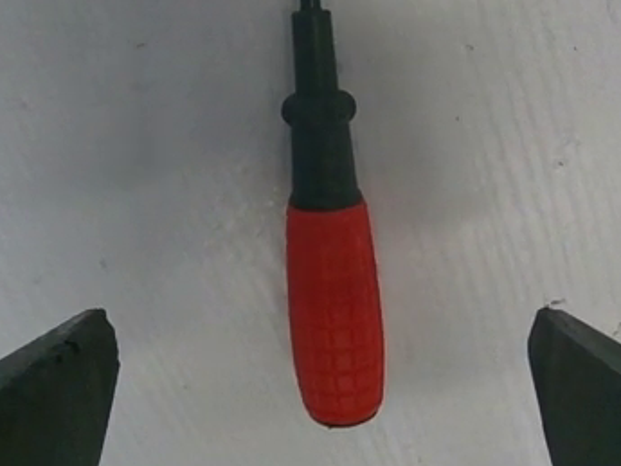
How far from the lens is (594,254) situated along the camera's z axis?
7.60 inches

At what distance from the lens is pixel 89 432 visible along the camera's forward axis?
5.31 inches

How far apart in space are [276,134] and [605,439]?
10.3 centimetres

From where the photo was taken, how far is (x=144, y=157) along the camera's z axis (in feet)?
0.606

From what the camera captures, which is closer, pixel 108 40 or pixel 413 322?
pixel 108 40

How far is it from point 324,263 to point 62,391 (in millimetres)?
69

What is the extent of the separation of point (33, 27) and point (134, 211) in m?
0.047

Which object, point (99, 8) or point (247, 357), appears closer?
point (99, 8)

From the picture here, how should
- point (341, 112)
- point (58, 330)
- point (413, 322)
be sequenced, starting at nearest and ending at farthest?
point (58, 330) → point (341, 112) → point (413, 322)

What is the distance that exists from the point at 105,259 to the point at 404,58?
0.088m

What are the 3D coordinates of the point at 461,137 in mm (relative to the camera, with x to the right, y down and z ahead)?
(36, -22, 182)

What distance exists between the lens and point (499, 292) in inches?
7.75

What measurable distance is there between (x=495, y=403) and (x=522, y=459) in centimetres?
2.1

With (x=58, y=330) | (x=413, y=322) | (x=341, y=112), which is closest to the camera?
(x=58, y=330)

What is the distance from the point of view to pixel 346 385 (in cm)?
18.1

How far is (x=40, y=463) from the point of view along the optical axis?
112 millimetres

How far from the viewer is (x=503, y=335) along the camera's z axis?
202 millimetres

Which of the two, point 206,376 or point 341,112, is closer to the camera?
point 341,112

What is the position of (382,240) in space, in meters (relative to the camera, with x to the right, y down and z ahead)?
(0.018, 0.002, 0.192)

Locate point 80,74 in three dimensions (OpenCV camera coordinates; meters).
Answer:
(-0.052, -0.036, 0.178)

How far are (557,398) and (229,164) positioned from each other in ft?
0.304

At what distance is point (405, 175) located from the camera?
7.31 inches

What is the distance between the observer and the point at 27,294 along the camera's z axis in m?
0.198
